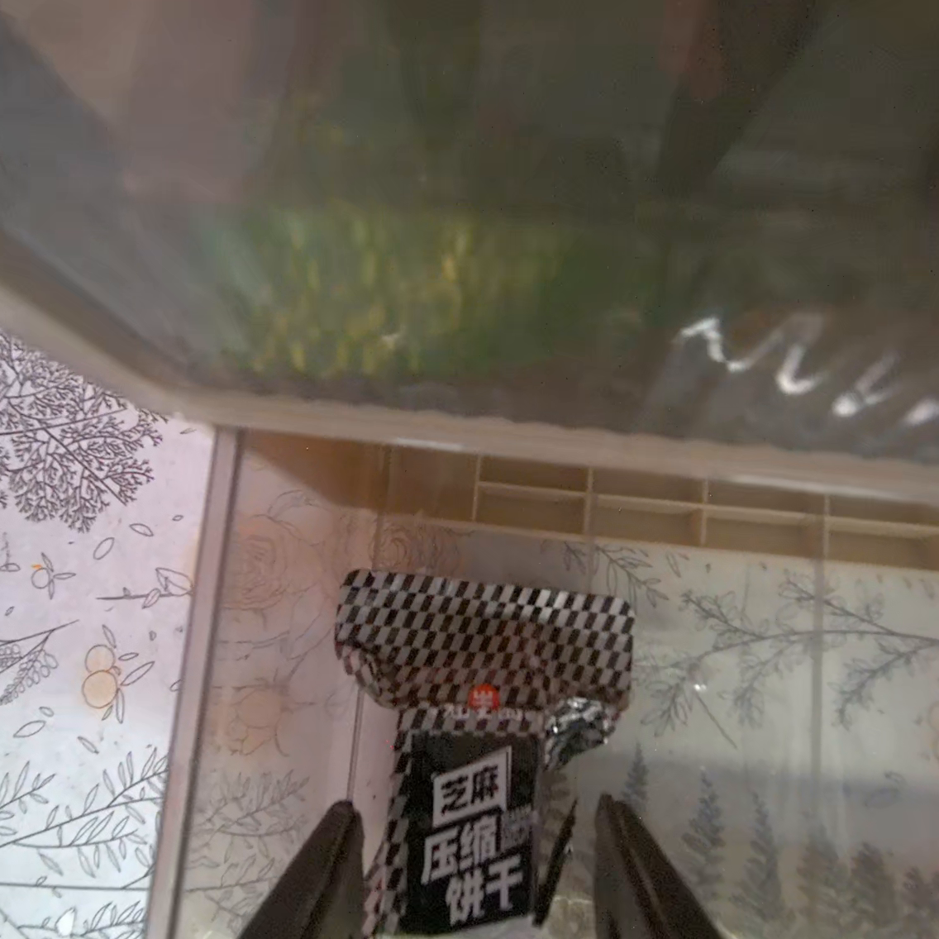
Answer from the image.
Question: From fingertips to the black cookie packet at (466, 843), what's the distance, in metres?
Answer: 0.015m, roughly.

